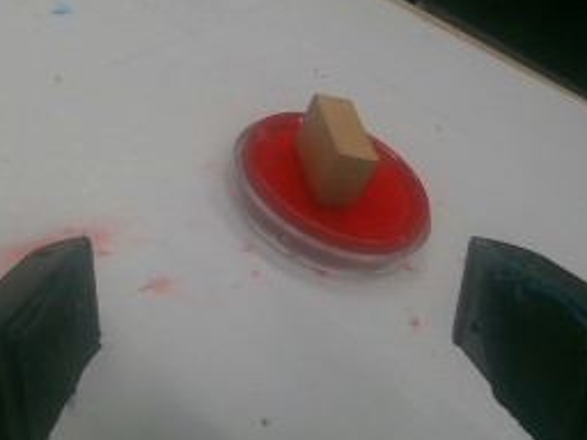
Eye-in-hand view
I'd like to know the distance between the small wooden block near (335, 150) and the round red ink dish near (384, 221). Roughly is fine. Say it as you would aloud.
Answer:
Four centimetres
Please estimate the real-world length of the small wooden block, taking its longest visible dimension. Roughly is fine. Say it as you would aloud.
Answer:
Four centimetres
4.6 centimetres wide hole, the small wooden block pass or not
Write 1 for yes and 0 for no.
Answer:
1
